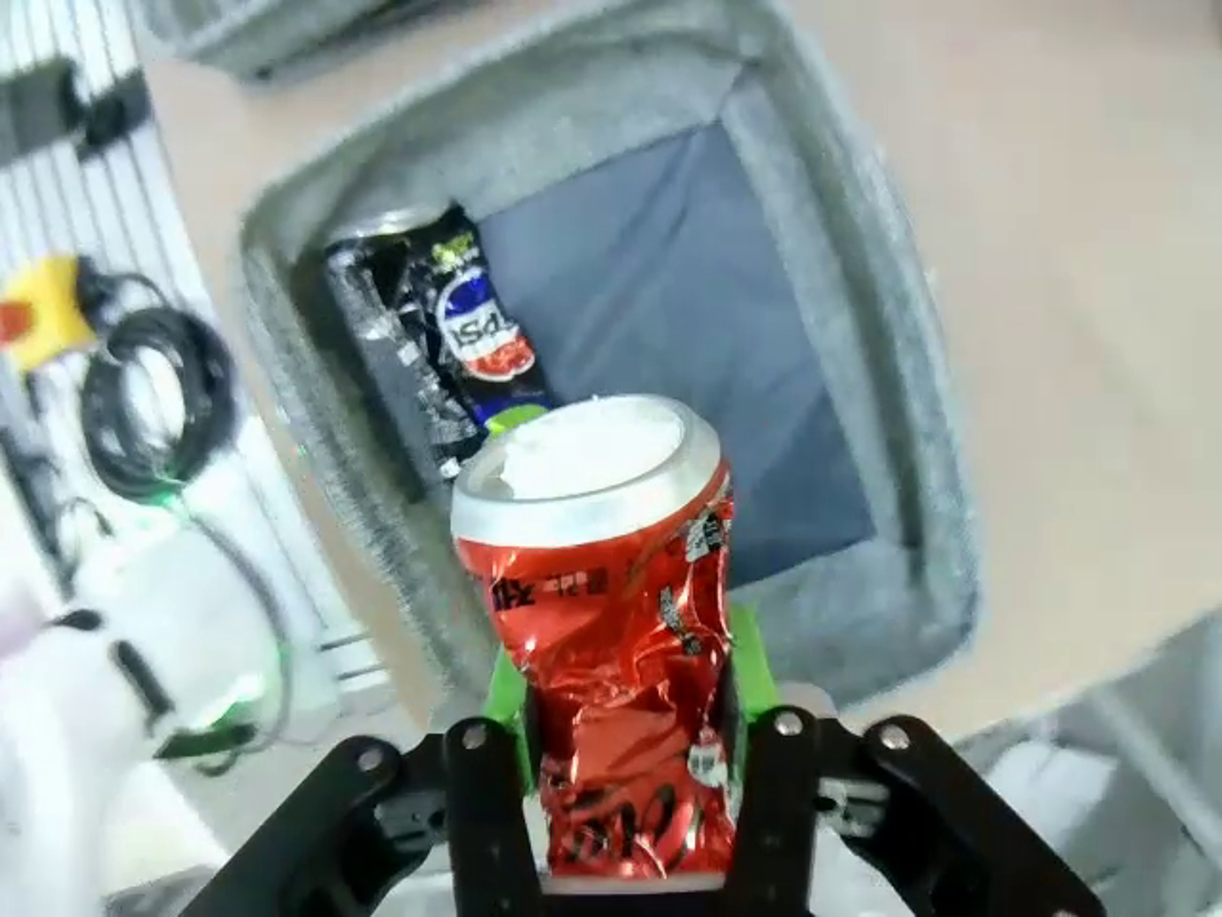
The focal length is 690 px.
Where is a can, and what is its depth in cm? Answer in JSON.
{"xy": [592, 516], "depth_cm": 11.6}
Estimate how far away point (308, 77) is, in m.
0.272
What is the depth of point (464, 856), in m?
0.080
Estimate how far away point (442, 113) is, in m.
0.244
